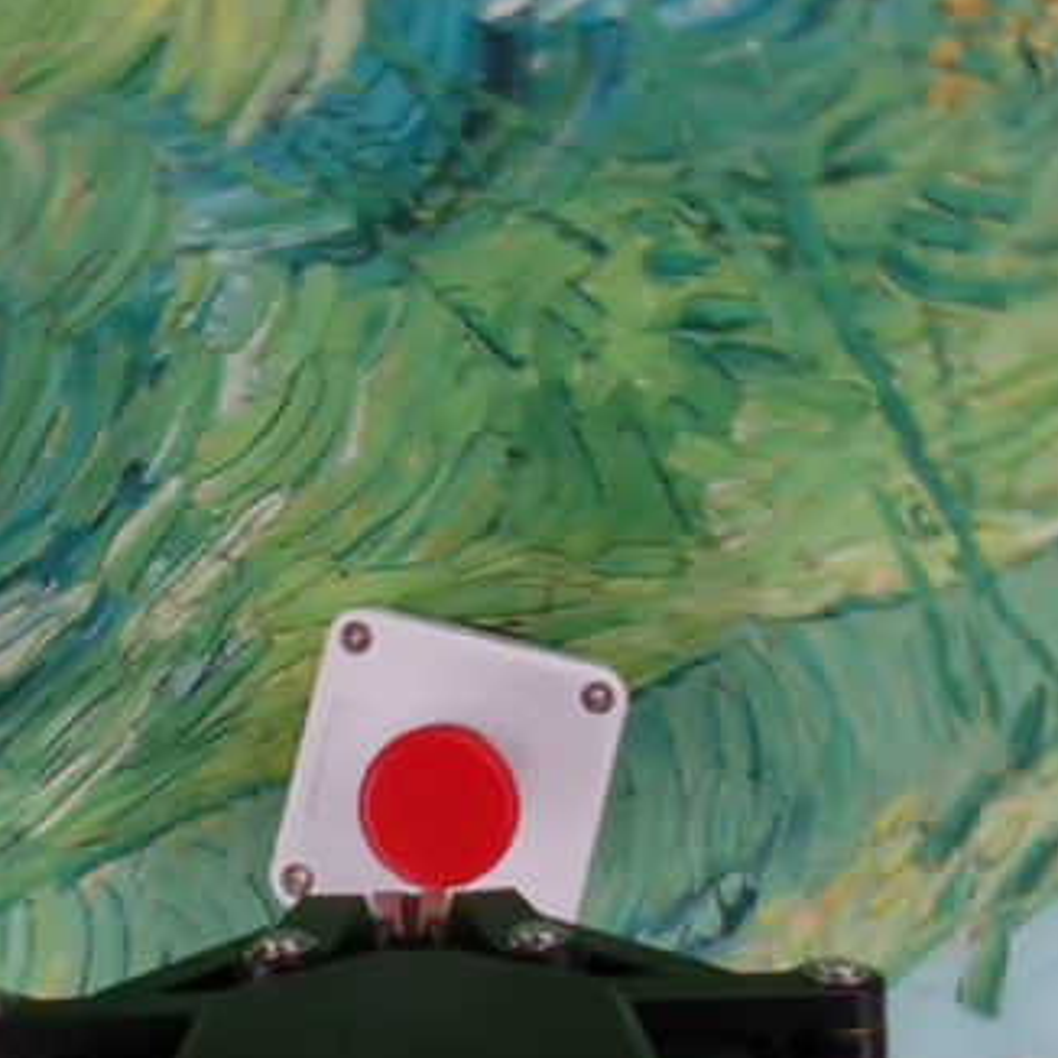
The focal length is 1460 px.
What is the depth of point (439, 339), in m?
0.411
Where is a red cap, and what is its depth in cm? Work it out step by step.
Location: (442, 787)
Edge pixels: (361, 806), (517, 806)
Apparent size = 517 - 361 = 156 px
True size ≈ 3.3 cm
Depth = focal length * true size / apparent size = 1460 * 3.3 / 156 = 30.9 cm
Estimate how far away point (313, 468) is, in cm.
41.3
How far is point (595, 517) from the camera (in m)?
0.406
